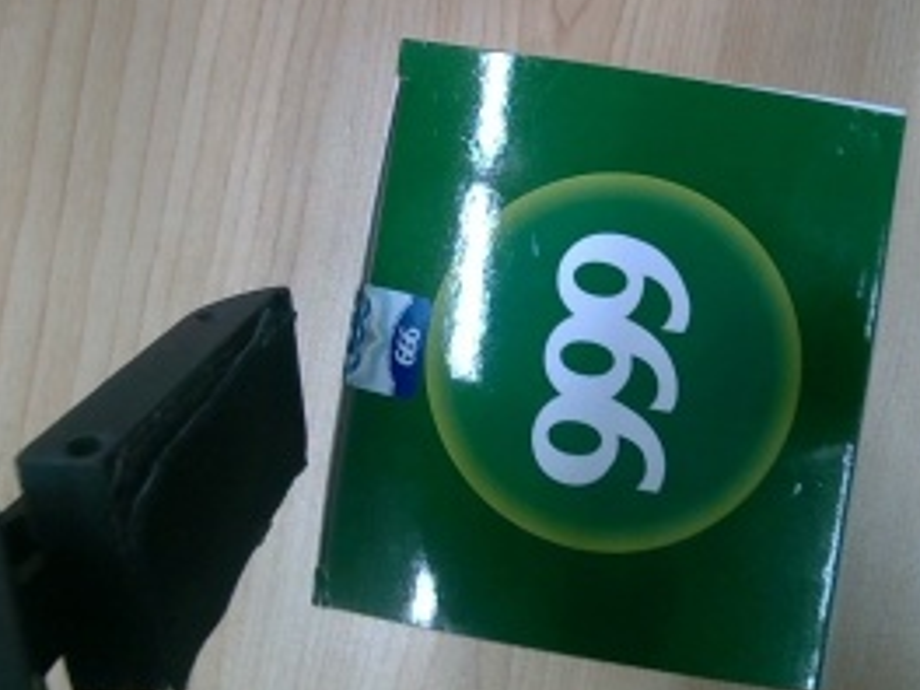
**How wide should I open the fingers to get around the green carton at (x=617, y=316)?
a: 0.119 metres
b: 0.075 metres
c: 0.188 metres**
b

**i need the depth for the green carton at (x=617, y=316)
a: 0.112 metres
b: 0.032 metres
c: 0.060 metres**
a

